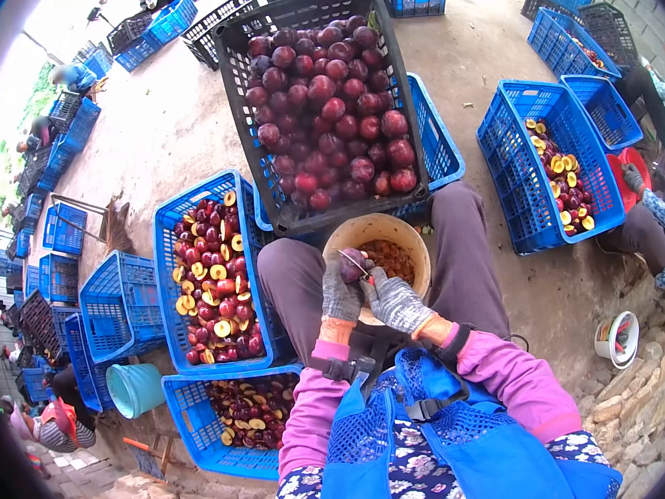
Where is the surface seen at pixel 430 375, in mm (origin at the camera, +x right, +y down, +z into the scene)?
(154, 206, 355)

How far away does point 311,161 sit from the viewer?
1.726 feet

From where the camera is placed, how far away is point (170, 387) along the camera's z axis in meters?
0.636

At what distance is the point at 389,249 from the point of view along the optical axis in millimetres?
839

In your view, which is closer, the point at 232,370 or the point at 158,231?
the point at 232,370

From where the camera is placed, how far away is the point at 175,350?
63.0cm

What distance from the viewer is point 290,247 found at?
50.5 cm

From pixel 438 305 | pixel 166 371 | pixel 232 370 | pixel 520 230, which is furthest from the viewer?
pixel 166 371

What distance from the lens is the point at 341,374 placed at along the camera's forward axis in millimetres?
382

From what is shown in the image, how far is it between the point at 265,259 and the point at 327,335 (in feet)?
0.654

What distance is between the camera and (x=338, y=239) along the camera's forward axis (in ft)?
2.117

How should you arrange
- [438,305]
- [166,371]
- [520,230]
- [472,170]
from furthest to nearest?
[166,371], [472,170], [520,230], [438,305]

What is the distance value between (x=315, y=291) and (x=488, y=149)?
83.2cm

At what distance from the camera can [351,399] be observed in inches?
11.97

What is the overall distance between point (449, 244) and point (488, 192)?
0.571 m

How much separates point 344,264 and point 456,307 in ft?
0.724

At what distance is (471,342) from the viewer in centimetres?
32.1

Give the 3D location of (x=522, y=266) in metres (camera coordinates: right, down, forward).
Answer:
(0.688, 0.070, 0.742)

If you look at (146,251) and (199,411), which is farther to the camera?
(146,251)

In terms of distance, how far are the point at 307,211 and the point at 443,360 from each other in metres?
0.427

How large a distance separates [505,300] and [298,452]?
81.7 centimetres

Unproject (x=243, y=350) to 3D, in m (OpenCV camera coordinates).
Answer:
(-0.252, 0.281, 0.647)
